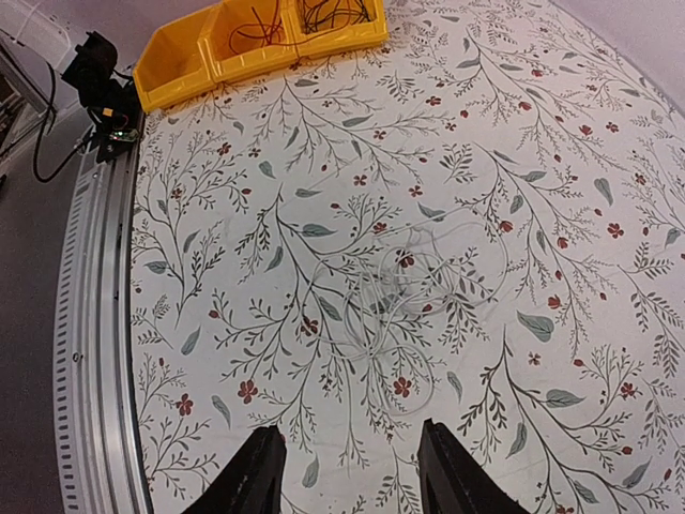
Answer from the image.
Distance of the point at 262,315 relative to the point at 326,185 (centimetres)?
Answer:
14 centimetres
Tell me if the point at 359,343 is nearer to the camera than 60 centimetres.
Answer:
Yes
Distance of the point at 381,381 relative to the point at 383,23 (centimetres)?
Answer:
42 centimetres
Is the point at 84,500 farther from the camera than the point at 383,23, or is it the other way around?
Answer:
The point at 383,23
Which is nearer to us in this shot, the point at 326,185 or the point at 381,381?
Answer:
The point at 381,381
The point at 262,315 is how far from the camera (centimetres)?
Answer:
30 centimetres
